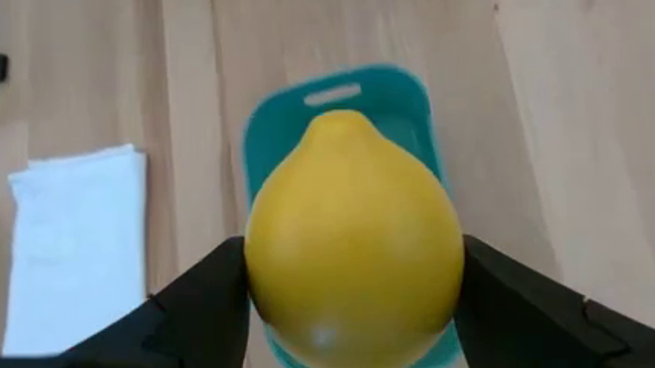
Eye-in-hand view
How wide does the hand have to open to take the yellow oval toy lemon seen at (354, 254), in mm? No need to be exact.
Around 42 mm, I'd say.
What is the true 3D distance from the yellow oval toy lemon seen at (354, 254) to the white cloth seen at (78, 236), in mm? No need to be exact.
approx 336 mm
The white cloth seen at (78, 236) and the yellow oval toy lemon seen at (354, 254): which one is nearer to the camera?
Going with the yellow oval toy lemon.
